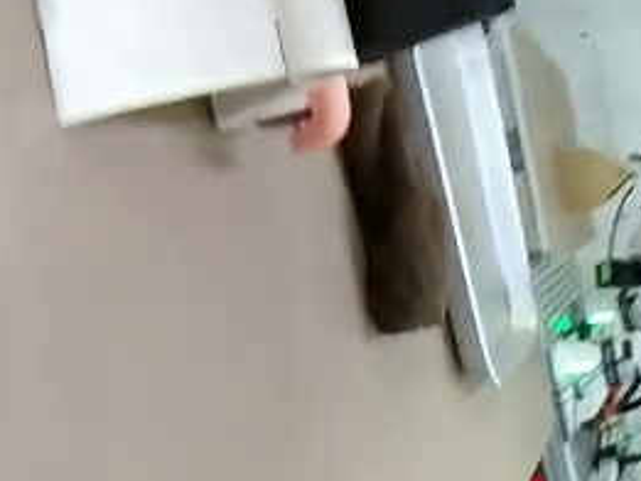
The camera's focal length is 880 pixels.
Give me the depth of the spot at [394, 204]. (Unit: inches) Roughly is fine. 23 inches.
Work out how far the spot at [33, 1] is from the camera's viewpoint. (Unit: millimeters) 311 millimeters.
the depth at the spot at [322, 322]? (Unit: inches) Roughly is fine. 20 inches.
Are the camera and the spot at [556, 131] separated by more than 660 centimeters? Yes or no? No.
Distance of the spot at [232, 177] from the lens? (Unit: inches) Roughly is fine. 17 inches.
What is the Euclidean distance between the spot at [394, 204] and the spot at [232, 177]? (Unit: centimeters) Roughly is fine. 18 centimeters.
